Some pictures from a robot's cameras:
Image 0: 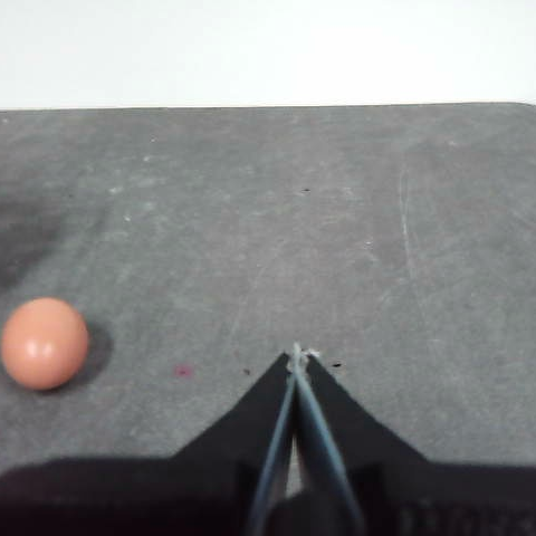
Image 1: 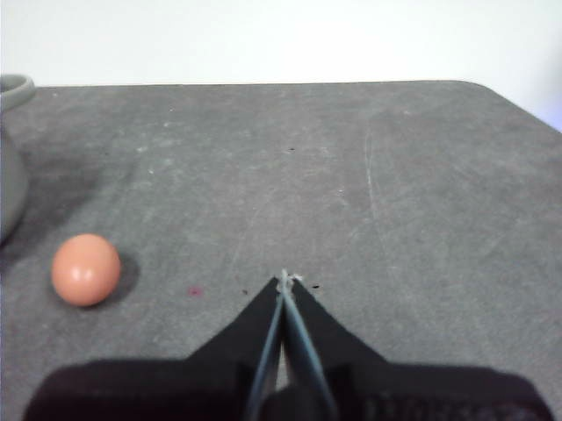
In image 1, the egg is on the left.
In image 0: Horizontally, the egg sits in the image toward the left.
